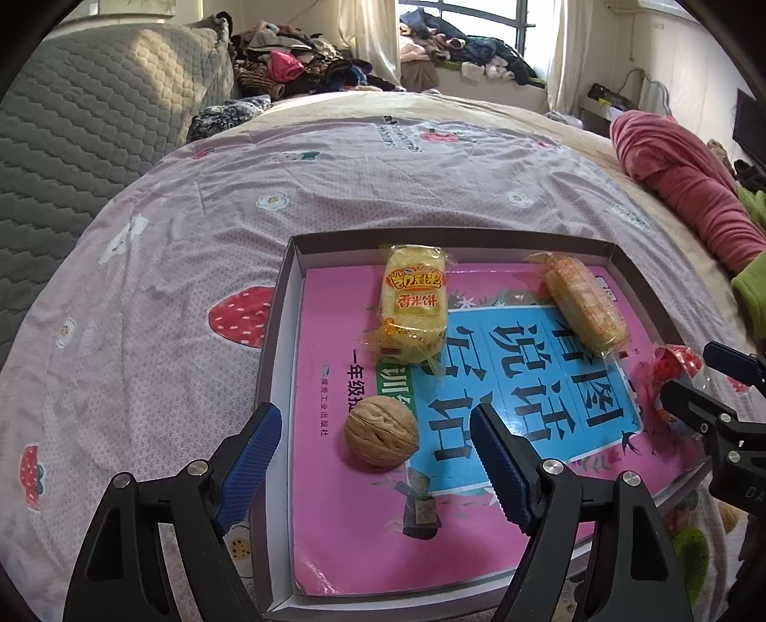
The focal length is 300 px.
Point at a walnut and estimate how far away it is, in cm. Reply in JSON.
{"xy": [381, 428], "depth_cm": 12.2}
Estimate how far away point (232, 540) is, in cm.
10.7
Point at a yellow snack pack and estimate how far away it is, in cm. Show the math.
Position in the image: (413, 292)
Edge pixels: (380, 299), (447, 309)
Apparent size = √((447 - 380)² + (309 - 299)²) = 68 px
Actual size ≈ 3.9 cm
Distance from the camera = focal length × actual size / apparent size = 300 × 3.9 / 68 = 17.2 cm
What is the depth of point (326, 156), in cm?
35.8
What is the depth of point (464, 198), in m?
0.285
